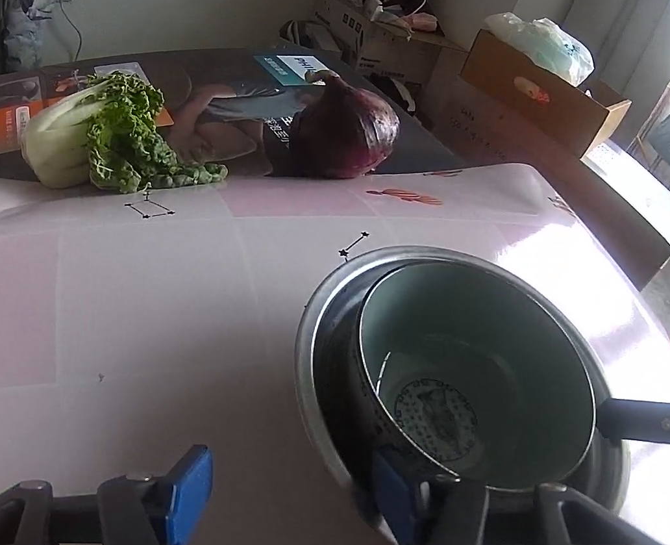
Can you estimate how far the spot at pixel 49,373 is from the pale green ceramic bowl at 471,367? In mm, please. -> Estimated: 196 mm.
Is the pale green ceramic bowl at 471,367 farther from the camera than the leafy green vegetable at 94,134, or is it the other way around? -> The leafy green vegetable lies farther out.
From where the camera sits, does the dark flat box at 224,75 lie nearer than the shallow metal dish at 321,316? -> no
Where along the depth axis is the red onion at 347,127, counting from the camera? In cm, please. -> 40.7 cm or so.
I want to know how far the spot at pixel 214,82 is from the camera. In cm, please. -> Roughly 54.6 cm from the viewpoint.
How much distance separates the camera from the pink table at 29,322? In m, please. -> 0.204 m from the camera.
